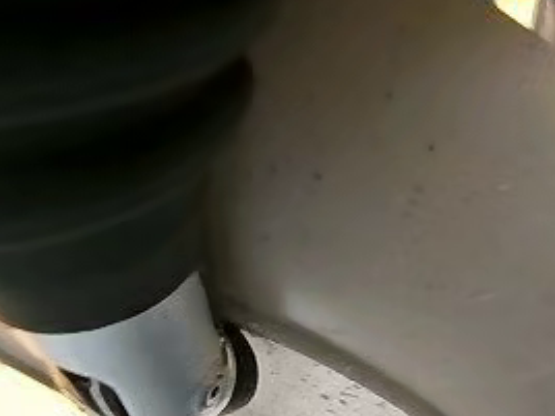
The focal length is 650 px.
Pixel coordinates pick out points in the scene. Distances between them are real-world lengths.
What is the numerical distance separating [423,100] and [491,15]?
0.053ft

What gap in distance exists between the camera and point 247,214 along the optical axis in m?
0.078

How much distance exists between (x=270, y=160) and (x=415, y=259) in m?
0.021

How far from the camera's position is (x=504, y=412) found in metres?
0.084

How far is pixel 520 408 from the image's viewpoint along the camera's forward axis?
85 mm

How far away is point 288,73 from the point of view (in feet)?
0.256

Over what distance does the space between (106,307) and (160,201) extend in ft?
0.047

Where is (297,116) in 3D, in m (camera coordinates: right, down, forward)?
(0.003, -0.011, 0.079)

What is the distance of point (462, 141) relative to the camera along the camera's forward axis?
8.1 centimetres

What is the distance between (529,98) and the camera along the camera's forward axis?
85 mm

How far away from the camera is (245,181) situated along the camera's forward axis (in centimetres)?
7.8

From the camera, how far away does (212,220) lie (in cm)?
7.8

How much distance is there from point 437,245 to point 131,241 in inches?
1.44

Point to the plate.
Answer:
[493, 245]

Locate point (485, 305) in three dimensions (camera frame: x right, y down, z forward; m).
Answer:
(0.027, 0.012, 0.081)
